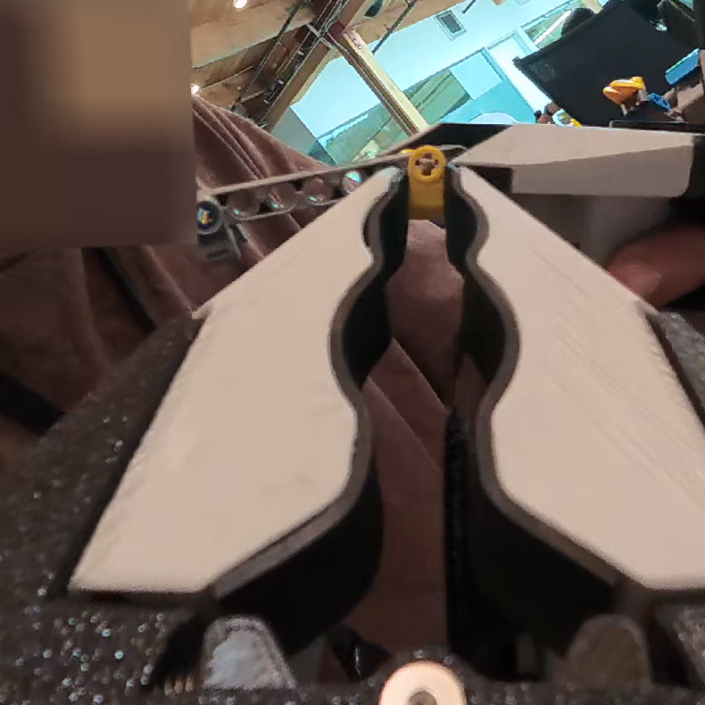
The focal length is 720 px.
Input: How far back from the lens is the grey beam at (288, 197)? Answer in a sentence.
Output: The grey beam at (288, 197) lies at roughly 15.7 centimeters from the camera.
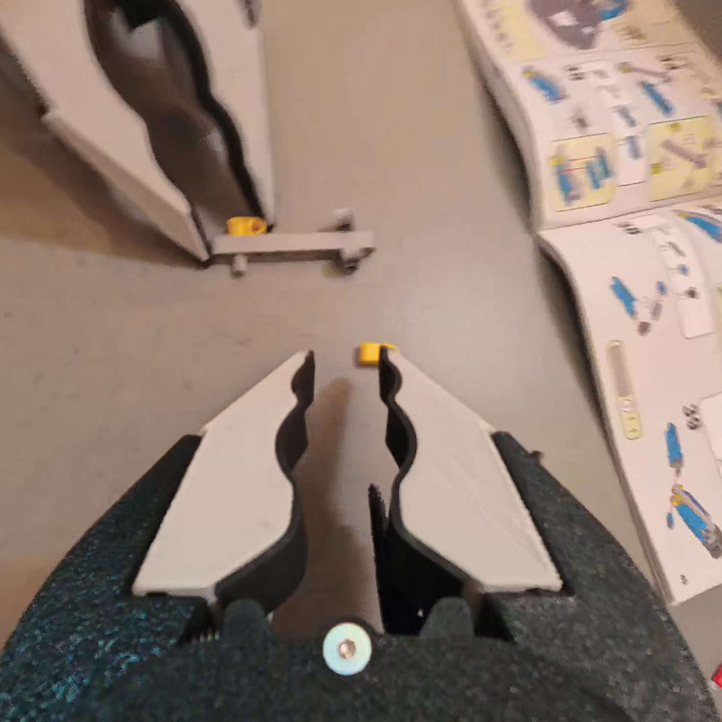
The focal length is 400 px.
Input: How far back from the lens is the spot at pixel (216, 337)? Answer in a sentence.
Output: The spot at pixel (216, 337) lies at roughly 16.9 centimeters from the camera.
